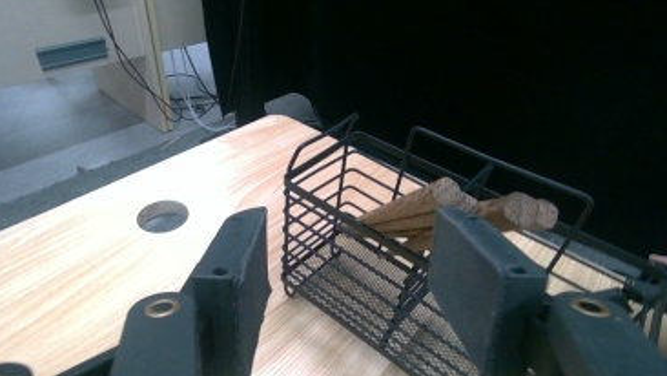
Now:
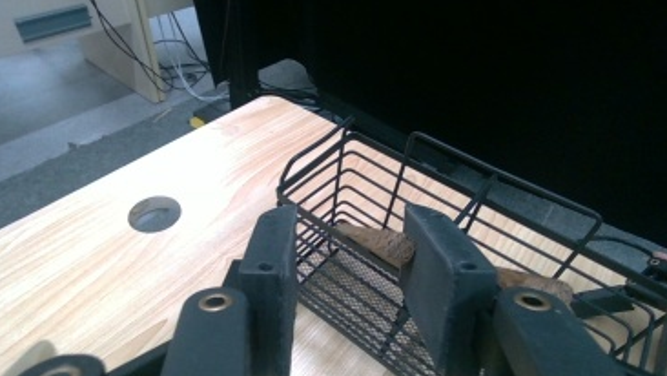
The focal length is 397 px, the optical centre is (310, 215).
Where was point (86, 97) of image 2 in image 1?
[97, 125]
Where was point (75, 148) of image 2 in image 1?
[83, 172]
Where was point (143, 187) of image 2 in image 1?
[150, 192]
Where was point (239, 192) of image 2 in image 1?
[245, 199]
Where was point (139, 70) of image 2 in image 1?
[150, 99]
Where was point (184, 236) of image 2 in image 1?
[191, 237]
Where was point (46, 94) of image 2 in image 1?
[59, 121]
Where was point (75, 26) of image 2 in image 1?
[92, 57]
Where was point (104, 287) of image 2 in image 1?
[111, 281]
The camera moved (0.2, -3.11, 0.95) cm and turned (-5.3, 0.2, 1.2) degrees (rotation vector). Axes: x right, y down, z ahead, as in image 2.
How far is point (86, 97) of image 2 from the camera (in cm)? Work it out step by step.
Match in image 1: (97, 125)
Lens distortion: small
Corrected for the turn = (97, 125) rotated by (5.3, -0.2, -1.2) degrees = (87, 90)
Parallax in y = 90 - 97 = -7 px, too small to triangulate
Estimated depth: about 162.0 cm
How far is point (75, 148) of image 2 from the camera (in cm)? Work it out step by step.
Match in image 1: (83, 172)
Lens distortion: small
Corrected for the turn = (83, 172) rotated by (5.3, -0.2, -1.2) degrees = (77, 139)
Parallax in y = 139 - 148 = -9 px, too small to triangulate
Estimated depth: about 138.9 cm
